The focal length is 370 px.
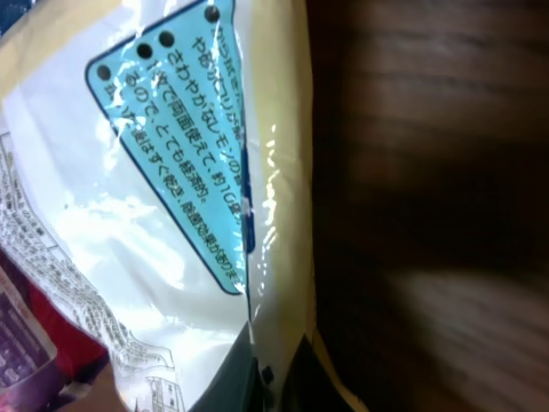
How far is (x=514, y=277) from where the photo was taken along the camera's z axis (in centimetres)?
7.8

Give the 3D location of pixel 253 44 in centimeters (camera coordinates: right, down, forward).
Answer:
(-0.4, -3.2, 7.3)

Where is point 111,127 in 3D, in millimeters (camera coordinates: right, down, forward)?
(-37, -18, 85)

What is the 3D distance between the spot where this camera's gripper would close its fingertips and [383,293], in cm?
3.2

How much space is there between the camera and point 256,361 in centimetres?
7.4

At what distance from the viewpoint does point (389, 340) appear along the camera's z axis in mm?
103

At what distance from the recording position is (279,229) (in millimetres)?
84

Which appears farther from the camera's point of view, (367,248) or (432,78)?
(367,248)

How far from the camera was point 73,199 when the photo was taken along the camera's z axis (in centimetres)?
9.7

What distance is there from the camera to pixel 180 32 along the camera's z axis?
73 millimetres

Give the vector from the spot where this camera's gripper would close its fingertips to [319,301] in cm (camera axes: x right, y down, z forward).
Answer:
(1.4, -0.6, 1.5)

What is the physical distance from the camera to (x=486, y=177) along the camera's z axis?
2.84 inches

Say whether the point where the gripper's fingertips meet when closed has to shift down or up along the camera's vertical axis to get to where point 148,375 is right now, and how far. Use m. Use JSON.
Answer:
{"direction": "down", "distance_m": 0.018}

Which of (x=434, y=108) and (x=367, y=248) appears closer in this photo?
(x=434, y=108)

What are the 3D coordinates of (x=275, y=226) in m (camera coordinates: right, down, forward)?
(0.000, 0.005, 0.084)

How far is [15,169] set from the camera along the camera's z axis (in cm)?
10.1

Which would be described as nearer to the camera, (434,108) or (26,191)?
(434,108)

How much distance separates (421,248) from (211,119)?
56 mm

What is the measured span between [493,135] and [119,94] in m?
0.08

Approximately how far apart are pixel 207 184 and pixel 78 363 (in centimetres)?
15.3

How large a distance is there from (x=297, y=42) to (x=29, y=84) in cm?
6.7

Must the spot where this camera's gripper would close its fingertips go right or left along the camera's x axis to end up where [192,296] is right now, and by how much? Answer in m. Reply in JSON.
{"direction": "left", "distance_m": 0.021}

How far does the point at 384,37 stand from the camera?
0.230 feet

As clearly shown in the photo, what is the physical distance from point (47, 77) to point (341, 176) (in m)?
0.07
